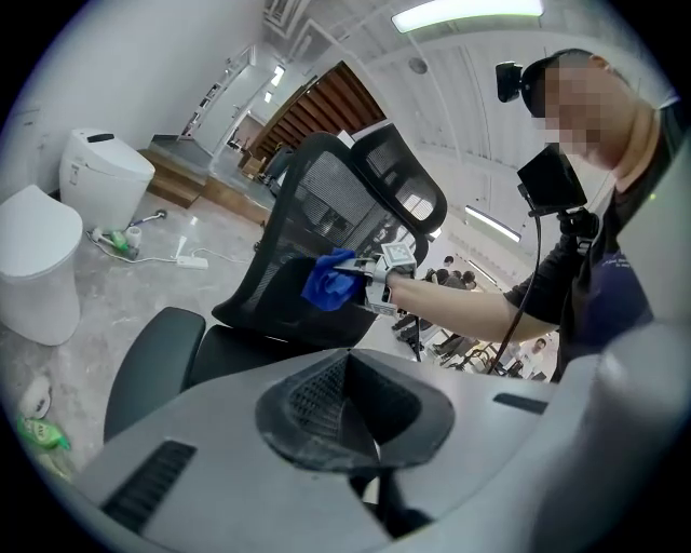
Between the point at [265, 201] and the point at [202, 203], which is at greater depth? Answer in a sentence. That would be the point at [265, 201].
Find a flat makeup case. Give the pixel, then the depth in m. The camera can't see the flat makeup case from here.
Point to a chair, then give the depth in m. [325, 228], 0.4 metres
